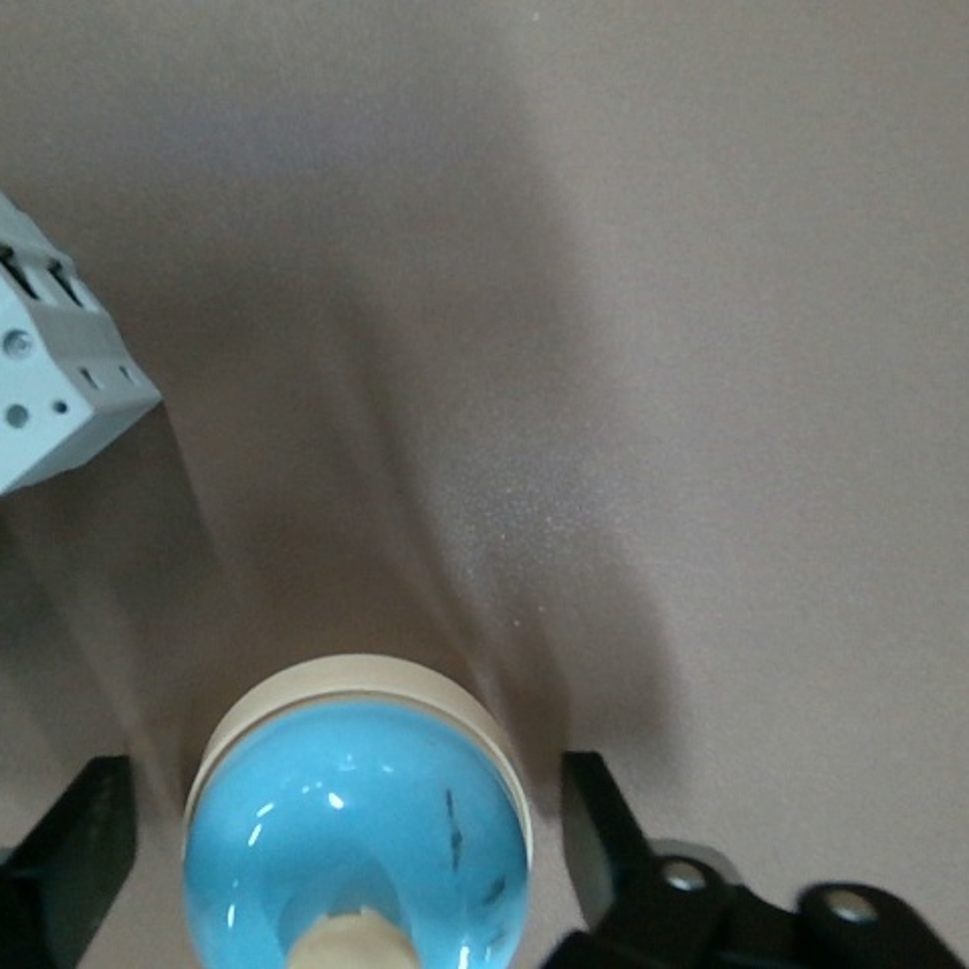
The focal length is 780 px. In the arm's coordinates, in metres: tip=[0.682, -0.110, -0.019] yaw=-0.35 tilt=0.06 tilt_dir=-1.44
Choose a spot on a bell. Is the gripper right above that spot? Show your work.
Bell: pixel (354, 828)
Spot straight below the gripper: (346, 772)
Gap right in the picture ≈ 0.003 m
Gap up in the picture ≈ 0.016 m (measured parallel to the ground, though from here the point appears below the landing spot)
Picture right, in the arm's axes = (cos(yaw), sin(yaw)) = (cos(-0.35), sin(-0.35)) = (0.939, -0.343)
Picture up, in the arm's axes = (-sin(yaw), cos(yaw)) = (0.343, 0.939)
Move = gap right · picture right + gap up · picture up = 0.003 · (0.939, -0.343) + 0.016 · (0.343, 0.939) = (0.008, 0.014) m
Target = tip + move = (0.682, -0.110) + (0.008, 0.014) = (0.690, -0.096) m
Length of the move = √(0.008² + 0.014²) = 0.016 m
Lined up (within 0.02 m)? 0.016 < 0.02, so yes
